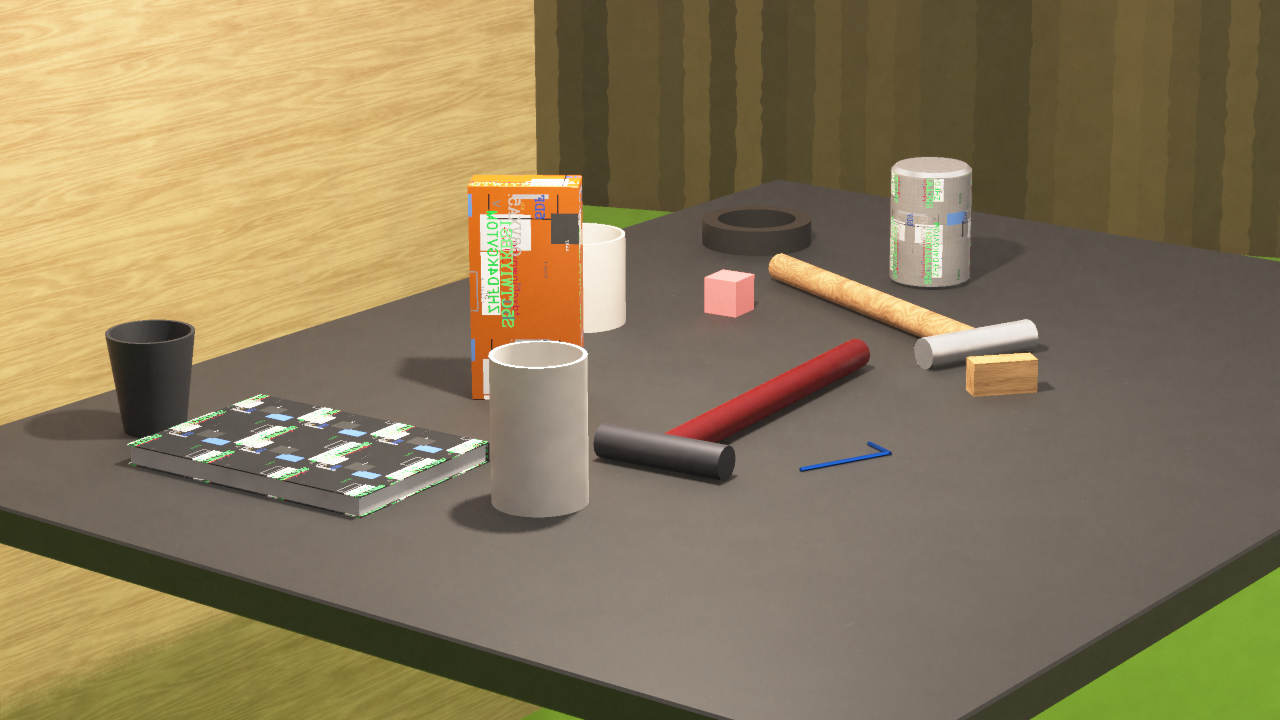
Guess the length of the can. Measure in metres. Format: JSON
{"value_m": 0.12}
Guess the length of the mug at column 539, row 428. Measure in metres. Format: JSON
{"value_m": 0.13}
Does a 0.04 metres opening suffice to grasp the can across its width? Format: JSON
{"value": false}
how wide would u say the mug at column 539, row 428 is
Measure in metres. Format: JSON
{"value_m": 0.07}
